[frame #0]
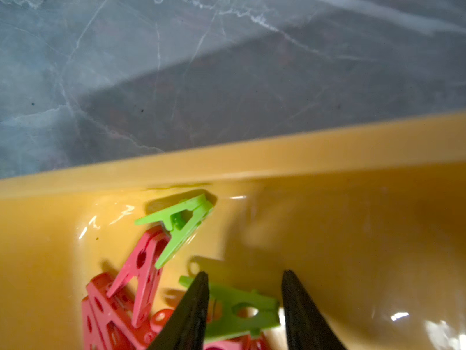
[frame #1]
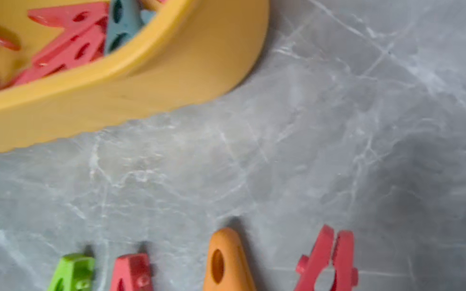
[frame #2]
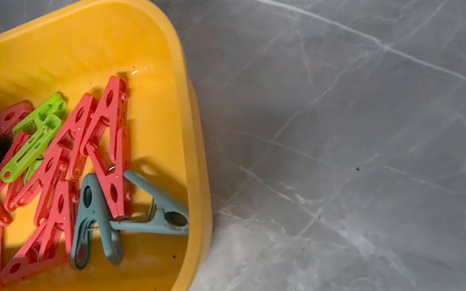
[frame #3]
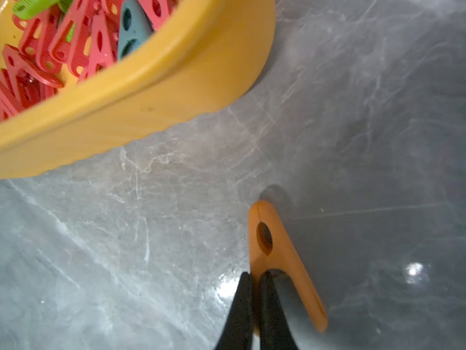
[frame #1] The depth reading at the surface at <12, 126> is 162 millimeters.
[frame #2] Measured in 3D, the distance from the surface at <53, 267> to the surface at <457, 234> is 226 millimeters.
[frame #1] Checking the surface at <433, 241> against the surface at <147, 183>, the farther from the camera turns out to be the surface at <147, 183>.
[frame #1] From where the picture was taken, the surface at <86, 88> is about 122 millimeters away.
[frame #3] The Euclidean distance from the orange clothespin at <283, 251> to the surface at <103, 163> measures 130 millimeters.
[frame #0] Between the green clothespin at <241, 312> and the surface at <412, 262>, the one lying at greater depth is the green clothespin at <241, 312>.
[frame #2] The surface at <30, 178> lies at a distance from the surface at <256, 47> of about 180 millimeters.
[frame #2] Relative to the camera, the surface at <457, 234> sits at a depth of 195 millimeters.
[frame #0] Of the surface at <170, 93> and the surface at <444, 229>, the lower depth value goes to the surface at <444, 229>.
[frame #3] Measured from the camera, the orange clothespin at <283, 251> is 90 millimeters away.
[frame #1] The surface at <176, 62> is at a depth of 126 millimeters.
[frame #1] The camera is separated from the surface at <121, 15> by 196 millimeters.
